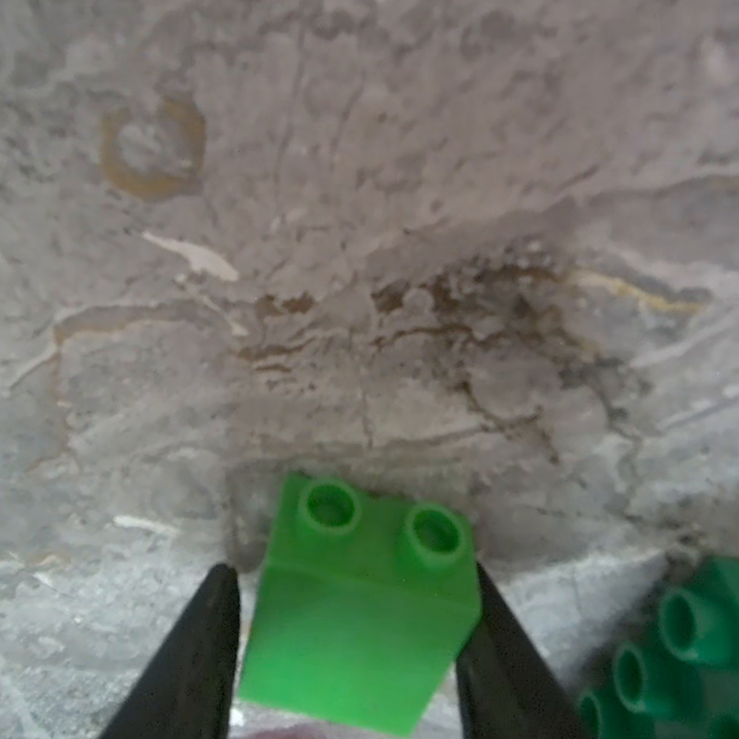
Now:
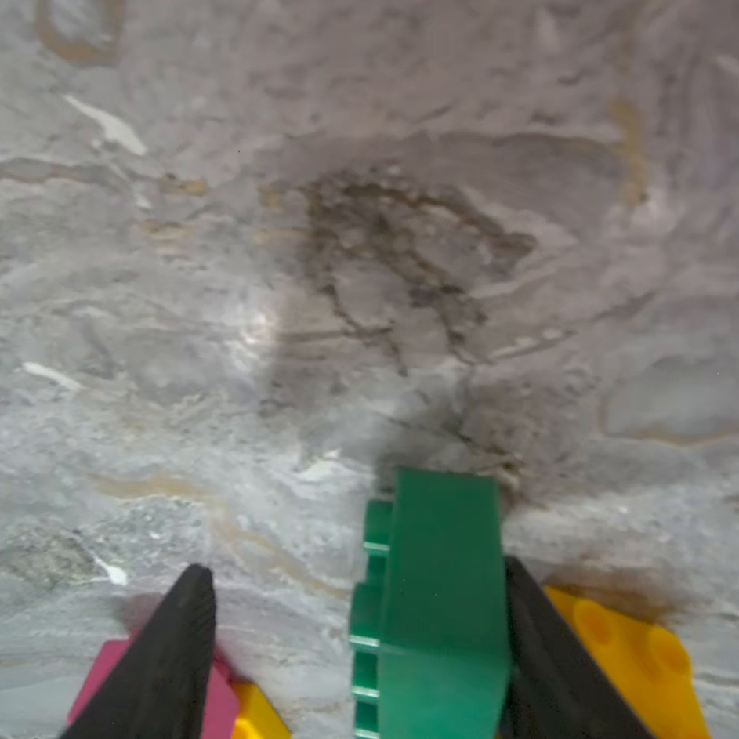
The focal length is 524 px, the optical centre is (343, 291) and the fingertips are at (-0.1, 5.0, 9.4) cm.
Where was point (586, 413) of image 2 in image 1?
out of view
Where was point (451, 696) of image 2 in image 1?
out of view
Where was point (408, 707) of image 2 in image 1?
out of view
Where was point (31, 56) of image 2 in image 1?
[100, 198]
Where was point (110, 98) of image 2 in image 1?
[194, 227]
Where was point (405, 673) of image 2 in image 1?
out of view
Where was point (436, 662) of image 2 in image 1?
out of view
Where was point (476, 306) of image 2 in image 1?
[639, 376]
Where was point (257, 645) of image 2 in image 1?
out of view
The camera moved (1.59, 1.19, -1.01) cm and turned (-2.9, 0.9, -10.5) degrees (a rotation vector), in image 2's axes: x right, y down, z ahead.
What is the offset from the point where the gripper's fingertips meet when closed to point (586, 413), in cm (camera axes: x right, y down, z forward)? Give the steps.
In image 1: out of view, so can't triangulate
Estimated depth ≈ 8.8 cm
Right of the camera ≈ 4.1 cm
Down from the camera ≈ 1.9 cm
Offset = (right, down, depth) - fingertips = (4.1, 1.9, 8.8) - (-0.1, 5.0, 9.4) = (4.2, -3.1, -0.6) cm
Would closing now pinch that exact spot? no
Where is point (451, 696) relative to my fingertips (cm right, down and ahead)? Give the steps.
In image 1: out of view, so can't triangulate
Estimated depth ≈ 8.0 cm
Right of the camera ≈ 1.7 cm
Down from the camera ≈ 5.8 cm
Offset = (right, down, depth) - fingertips = (1.7, 5.8, 8.0) - (-0.1, 5.0, 9.4) = (1.8, 0.8, -1.4) cm
Would closing now pinch that exact spot? yes
